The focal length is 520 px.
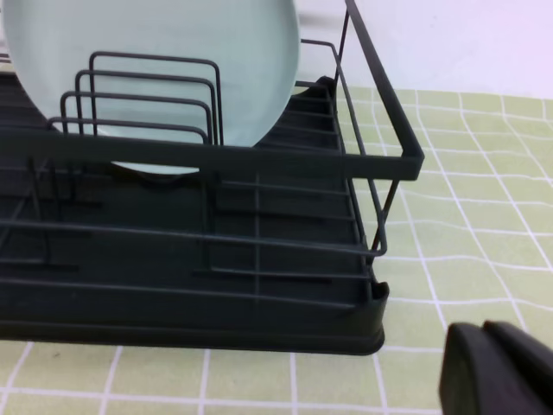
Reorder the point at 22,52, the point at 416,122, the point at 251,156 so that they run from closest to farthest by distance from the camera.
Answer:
1. the point at 251,156
2. the point at 22,52
3. the point at 416,122

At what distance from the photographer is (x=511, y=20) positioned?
0.57 m

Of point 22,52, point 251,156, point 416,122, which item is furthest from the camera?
point 416,122

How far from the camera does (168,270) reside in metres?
0.35

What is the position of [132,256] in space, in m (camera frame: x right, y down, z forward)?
(-0.090, 0.022, 0.352)

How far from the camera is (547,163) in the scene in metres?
0.52

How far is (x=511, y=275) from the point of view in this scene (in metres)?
0.39

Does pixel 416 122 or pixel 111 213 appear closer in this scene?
pixel 111 213

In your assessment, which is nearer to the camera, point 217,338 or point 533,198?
point 217,338

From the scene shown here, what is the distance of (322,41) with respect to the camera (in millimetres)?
564

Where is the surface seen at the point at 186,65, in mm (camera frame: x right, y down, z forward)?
(-57, -111, 372)

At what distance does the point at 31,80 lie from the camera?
0.36 metres

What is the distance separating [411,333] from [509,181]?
22.6 cm

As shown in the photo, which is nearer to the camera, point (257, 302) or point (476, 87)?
point (257, 302)

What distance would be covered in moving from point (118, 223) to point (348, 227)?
17.0 centimetres

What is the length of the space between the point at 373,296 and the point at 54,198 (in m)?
0.24

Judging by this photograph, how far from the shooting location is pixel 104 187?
0.41 metres

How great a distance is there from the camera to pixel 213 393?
0.943 feet

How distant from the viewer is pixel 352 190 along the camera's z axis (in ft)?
1.42

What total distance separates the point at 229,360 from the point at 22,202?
19.7cm

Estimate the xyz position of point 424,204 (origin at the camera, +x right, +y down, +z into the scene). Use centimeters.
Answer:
(13.3, -1.6, 44.4)

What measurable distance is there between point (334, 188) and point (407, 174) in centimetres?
19.3

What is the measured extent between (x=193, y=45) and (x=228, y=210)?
12.0 cm
